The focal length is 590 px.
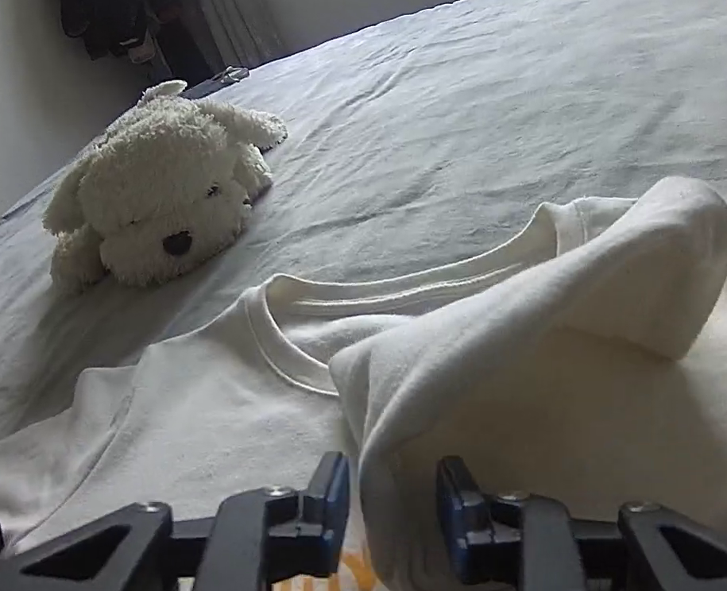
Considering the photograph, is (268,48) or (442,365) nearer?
(442,365)

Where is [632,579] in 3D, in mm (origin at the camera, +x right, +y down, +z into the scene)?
(38, 40, 71)

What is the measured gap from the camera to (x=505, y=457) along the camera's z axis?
124mm

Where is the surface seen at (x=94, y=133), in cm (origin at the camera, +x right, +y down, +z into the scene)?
(-113.1, -68.8, 224.7)

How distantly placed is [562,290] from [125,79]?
2741mm

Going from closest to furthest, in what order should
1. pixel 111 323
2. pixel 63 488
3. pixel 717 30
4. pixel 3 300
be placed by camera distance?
1. pixel 63 488
2. pixel 111 323
3. pixel 717 30
4. pixel 3 300

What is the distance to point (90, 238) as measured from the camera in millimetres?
461

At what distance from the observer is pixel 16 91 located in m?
1.892

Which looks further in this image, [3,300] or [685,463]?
[3,300]

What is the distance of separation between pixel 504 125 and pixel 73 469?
358 millimetres

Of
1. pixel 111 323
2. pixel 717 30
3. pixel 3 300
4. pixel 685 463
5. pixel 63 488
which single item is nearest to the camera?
pixel 685 463

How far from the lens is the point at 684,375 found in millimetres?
129

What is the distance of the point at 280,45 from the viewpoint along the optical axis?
2413 millimetres

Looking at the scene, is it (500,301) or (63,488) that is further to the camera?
(63,488)

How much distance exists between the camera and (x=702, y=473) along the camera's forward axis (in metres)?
0.108

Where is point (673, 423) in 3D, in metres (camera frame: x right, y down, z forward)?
(0.071, 0.029, 0.120)

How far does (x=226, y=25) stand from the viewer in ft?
7.547

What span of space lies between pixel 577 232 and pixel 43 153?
227.3cm

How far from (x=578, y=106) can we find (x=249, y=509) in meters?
0.390

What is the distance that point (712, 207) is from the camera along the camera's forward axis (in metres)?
0.115

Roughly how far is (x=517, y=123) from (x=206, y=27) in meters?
2.335

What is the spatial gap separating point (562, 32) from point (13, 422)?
0.674 metres

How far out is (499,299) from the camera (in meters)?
0.122
